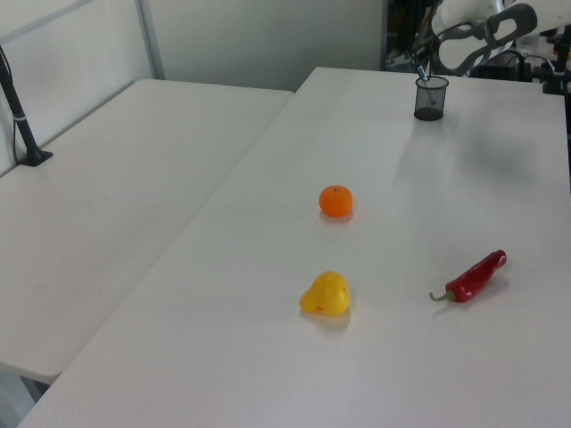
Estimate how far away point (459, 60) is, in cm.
119.5
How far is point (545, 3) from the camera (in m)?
1.017
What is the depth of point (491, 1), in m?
1.182
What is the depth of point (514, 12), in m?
1.053
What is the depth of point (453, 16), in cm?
126.0
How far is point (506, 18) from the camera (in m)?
1.070
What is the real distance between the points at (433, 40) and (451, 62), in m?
0.185
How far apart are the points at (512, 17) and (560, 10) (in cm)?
8.6
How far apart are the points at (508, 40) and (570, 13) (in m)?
0.119
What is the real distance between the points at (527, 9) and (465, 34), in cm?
15.2
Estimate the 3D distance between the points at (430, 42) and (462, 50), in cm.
21.7
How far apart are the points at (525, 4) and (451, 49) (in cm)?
18.6
